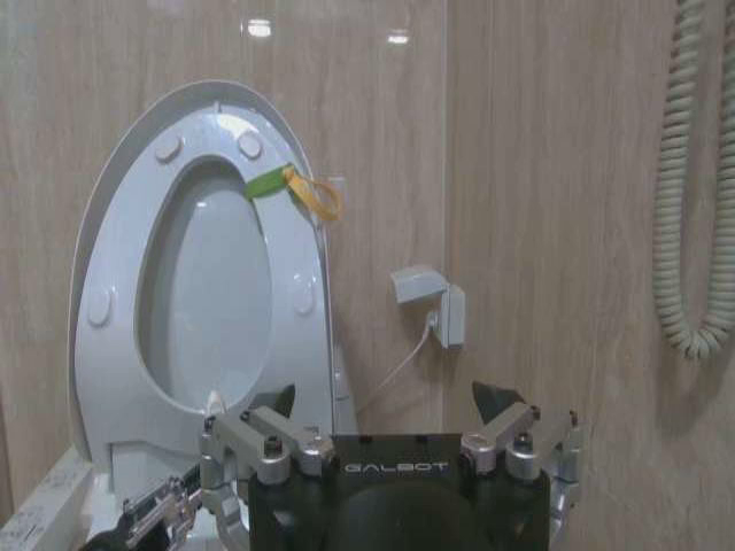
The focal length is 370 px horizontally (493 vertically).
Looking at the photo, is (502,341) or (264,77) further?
(264,77)

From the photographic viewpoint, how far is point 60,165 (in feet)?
2.582

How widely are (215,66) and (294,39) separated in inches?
7.16

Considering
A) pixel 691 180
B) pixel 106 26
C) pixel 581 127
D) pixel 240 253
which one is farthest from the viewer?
pixel 106 26

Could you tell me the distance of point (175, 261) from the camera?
61.4 centimetres

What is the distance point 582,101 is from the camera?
0.428 m

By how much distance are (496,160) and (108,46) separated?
81.7 centimetres

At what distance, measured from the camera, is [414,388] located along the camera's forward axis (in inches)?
37.55

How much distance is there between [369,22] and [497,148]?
429 millimetres

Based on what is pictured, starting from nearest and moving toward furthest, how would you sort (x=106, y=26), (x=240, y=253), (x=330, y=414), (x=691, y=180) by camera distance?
(x=691, y=180)
(x=330, y=414)
(x=240, y=253)
(x=106, y=26)

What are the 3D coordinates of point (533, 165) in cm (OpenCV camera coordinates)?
(23.6, -12.6, 53.2)

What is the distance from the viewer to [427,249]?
3.095 feet

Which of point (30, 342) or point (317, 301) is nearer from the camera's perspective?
point (317, 301)

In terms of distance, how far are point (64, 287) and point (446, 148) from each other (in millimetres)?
895

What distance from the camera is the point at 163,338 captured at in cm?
61.3

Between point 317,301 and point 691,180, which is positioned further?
point 317,301

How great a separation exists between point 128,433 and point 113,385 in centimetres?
6.3

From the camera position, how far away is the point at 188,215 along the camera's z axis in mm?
619

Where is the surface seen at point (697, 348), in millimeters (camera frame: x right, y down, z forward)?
(244, 36, 273)

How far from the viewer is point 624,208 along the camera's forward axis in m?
0.370

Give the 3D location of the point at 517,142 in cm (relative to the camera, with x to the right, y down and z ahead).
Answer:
(23.0, -16.4, 57.6)

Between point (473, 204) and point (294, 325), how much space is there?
417 millimetres

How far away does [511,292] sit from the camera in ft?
1.978
